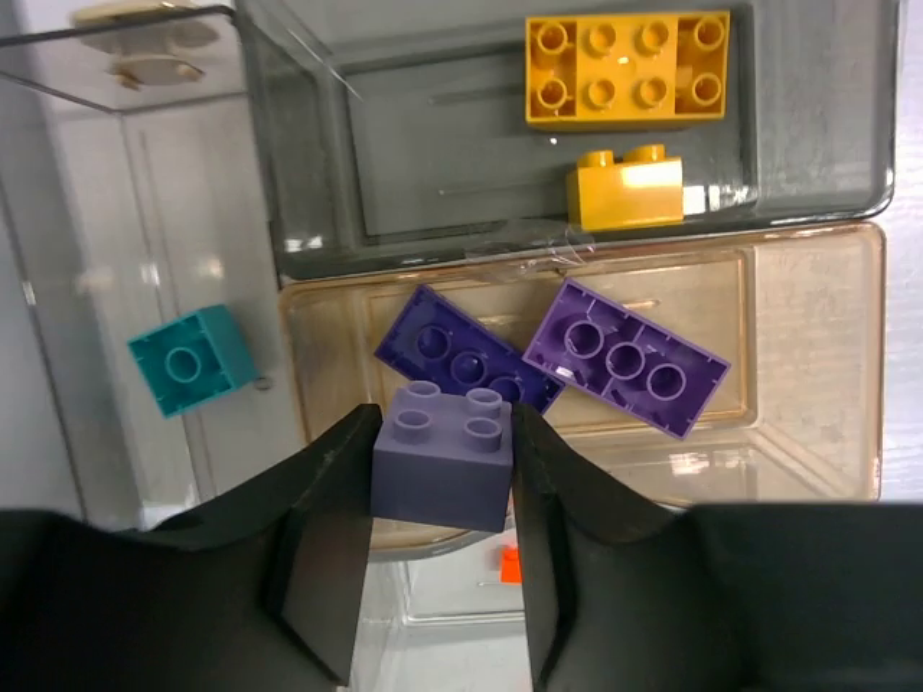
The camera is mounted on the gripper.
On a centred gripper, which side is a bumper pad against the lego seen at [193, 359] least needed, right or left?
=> Right
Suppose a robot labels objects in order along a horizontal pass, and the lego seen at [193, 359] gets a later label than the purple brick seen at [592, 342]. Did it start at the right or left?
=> Right
